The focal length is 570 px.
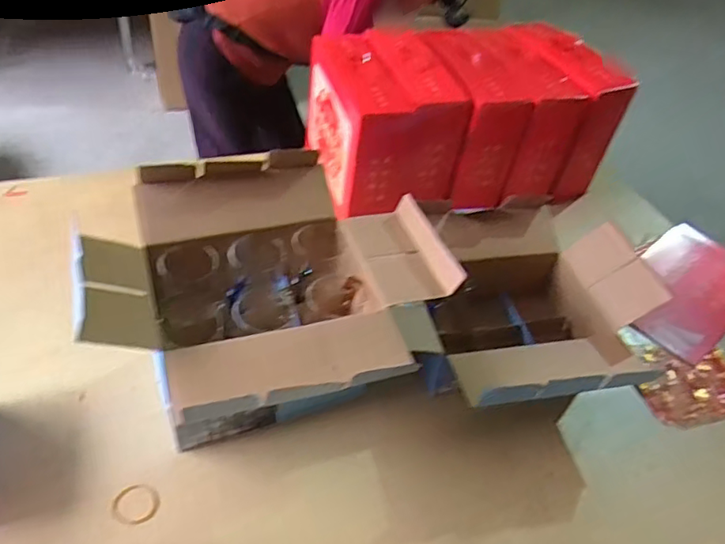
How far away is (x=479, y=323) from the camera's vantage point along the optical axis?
3.496ft

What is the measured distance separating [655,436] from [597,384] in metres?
0.234

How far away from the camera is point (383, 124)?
1.054 meters

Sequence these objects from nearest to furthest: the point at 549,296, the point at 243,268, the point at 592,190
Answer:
the point at 243,268 < the point at 549,296 < the point at 592,190

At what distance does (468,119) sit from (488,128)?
0.059 meters

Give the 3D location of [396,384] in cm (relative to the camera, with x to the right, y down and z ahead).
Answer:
(5.3, 17.7, 90.6)

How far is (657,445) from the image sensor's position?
38.10 inches

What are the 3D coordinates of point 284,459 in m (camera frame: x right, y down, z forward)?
(-0.113, 0.269, 0.815)

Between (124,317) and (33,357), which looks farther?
(33,357)

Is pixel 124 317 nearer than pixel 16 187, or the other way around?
pixel 124 317

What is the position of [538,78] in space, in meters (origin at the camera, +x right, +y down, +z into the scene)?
(0.366, -0.403, 1.220)

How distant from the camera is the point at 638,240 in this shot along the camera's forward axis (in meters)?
1.340

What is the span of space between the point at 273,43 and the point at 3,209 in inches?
31.33

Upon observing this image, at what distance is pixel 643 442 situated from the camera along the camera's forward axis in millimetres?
973

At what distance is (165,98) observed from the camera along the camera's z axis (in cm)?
269.0

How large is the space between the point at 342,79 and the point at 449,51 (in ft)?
0.890

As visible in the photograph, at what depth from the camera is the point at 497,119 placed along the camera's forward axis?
1154 millimetres

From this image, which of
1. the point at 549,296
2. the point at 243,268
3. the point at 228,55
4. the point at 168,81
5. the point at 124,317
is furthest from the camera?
the point at 168,81

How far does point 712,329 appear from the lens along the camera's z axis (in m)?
1.123

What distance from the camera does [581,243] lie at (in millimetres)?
1066

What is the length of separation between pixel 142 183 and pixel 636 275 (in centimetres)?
78.2

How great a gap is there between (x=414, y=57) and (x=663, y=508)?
91.7 centimetres

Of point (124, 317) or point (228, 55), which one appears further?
point (228, 55)
